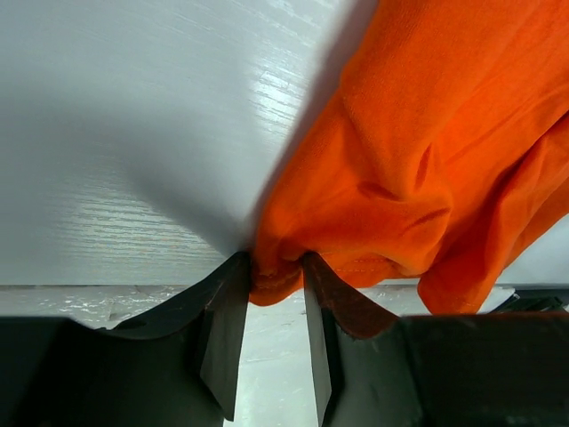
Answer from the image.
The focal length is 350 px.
Q: what's the real distance pixel (246, 336) to pixel (260, 208)
A: 10.8 cm
Q: What is the direct line distance between pixel (537, 296) and pixel (7, 199)?
A: 46.3 cm
Q: Camera-to-pixel (537, 296) range?
A: 37.9 cm
Q: What distance is pixel (356, 179) from the camera at?
A: 12.7 cm
Q: Pixel (246, 336) further away than pixel (260, 208)?
A: Yep
Q: Estimate the distance that separates pixel (356, 179) and pixel (430, 289).
A: 10.3 cm
Q: how far away is pixel (430, 289) from the camera in this shot
A: 19.5 cm
Q: If I'm looking through this camera, how far away is pixel (276, 171)?
A: 11.8 cm
